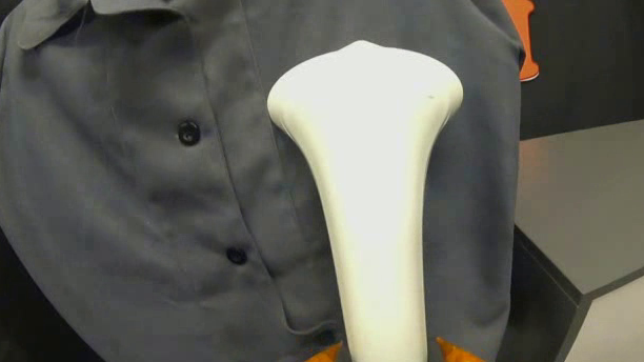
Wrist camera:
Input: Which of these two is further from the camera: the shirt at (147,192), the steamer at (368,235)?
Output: shirt
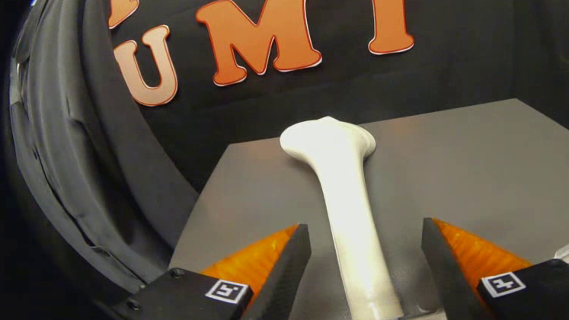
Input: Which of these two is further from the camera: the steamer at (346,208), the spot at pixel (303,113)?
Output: spot at pixel (303,113)
